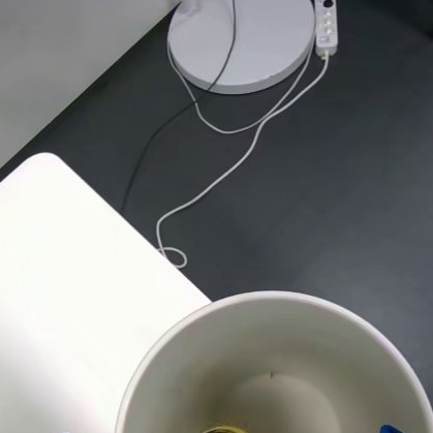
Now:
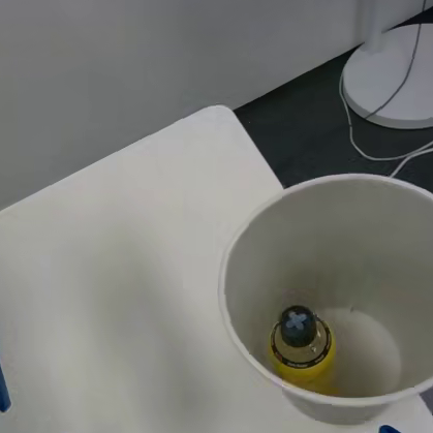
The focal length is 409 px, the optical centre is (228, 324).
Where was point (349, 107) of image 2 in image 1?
[188, 81]
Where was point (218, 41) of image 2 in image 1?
[16, 39]
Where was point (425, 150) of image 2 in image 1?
[276, 111]
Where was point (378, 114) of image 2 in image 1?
[219, 82]
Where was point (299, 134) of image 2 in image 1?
[145, 123]
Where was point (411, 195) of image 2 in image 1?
[312, 304]
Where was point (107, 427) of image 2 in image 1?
out of view
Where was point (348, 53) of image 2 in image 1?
[167, 18]
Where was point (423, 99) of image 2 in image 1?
[258, 57]
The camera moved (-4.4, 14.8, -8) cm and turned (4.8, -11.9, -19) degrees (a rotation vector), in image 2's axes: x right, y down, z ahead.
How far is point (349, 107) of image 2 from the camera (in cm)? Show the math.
Match in image 1: (188, 81)
Lens distortion: too large to triangulate
Depth by eye ≈ 173.0 cm
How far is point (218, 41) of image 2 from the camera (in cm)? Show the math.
Match in image 1: (16, 39)
Lens distortion: too large to triangulate
Depth by eye ≈ 154.4 cm
